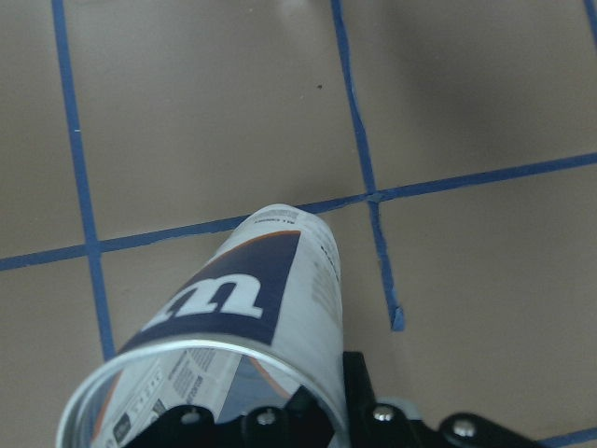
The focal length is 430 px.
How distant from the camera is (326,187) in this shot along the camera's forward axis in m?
0.380

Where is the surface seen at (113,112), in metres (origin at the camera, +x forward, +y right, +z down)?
(0.376, -0.165, -0.097)

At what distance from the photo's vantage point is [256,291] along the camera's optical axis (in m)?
0.153

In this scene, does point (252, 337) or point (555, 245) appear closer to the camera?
point (252, 337)

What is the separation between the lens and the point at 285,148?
0.381 meters

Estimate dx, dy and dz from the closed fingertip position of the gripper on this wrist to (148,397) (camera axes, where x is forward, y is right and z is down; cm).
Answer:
(0.5, -7.1, 0.8)

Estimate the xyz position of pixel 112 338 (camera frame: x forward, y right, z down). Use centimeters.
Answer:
(36.4, -16.0, 9.7)

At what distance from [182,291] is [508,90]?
0.361 m

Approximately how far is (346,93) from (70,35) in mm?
249

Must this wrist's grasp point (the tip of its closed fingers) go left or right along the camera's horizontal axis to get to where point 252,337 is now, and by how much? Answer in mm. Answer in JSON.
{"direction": "left", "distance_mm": 26}

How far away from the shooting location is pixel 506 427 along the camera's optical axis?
1.225 ft

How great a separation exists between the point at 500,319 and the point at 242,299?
1.014 feet

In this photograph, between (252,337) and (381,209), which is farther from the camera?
(381,209)

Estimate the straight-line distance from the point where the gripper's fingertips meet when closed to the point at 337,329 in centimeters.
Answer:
1.9

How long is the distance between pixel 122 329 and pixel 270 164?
0.618ft

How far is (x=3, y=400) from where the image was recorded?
356 mm

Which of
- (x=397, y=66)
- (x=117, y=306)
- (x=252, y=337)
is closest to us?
(x=252, y=337)

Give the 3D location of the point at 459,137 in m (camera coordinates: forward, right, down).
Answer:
(0.389, 0.141, -0.077)

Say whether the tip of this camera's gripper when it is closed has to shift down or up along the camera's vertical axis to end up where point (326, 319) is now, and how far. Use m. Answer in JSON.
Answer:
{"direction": "up", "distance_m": 0.022}

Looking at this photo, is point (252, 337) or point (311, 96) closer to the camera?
point (252, 337)

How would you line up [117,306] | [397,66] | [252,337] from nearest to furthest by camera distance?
1. [252,337]
2. [117,306]
3. [397,66]

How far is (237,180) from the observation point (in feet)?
1.236

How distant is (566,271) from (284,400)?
31.6cm

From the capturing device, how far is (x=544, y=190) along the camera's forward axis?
1.278 feet

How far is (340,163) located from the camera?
1.254ft

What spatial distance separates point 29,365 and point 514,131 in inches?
18.43

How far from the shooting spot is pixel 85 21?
1.248 feet
